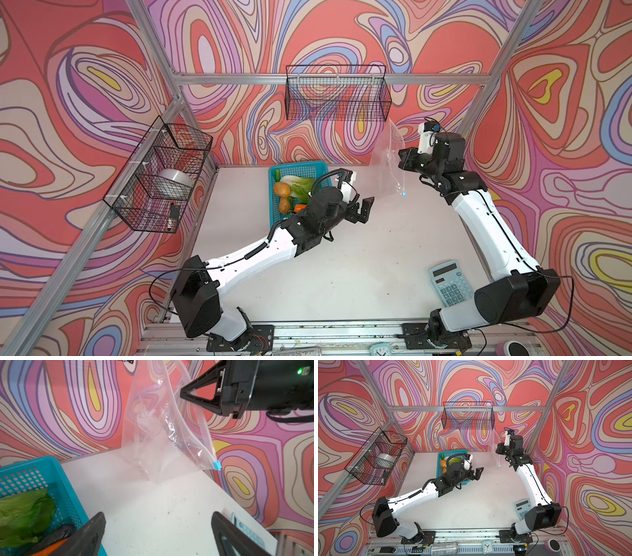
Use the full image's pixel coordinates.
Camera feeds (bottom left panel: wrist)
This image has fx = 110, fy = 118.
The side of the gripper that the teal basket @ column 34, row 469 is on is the left.
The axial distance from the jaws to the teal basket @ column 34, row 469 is 21cm.
